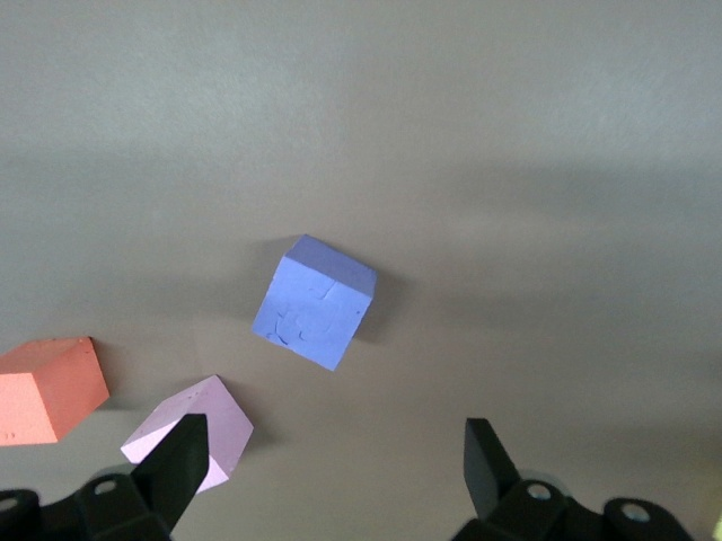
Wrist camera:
Question: Which side edge of the image does the loose purple cube seen at <314, 302> fail to be nearer to than the loose orange cube seen at <51, 389>, left or right?
Answer: left

Question: Would shifting the loose purple cube seen at <314, 302> to the right, in the camera's view, reduce its clearance from the loose orange cube seen at <51, 389>?
Answer: no

Question: Scanning the photo bottom row first and moving up, which gets encountered earlier, the pale pink cube seen at <225, 424> or the loose purple cube seen at <314, 302>?
Answer: the pale pink cube

